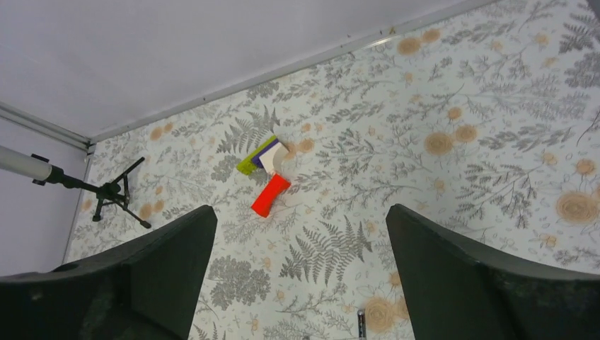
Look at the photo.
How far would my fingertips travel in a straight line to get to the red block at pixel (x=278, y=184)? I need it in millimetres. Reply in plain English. It measures 382 mm.
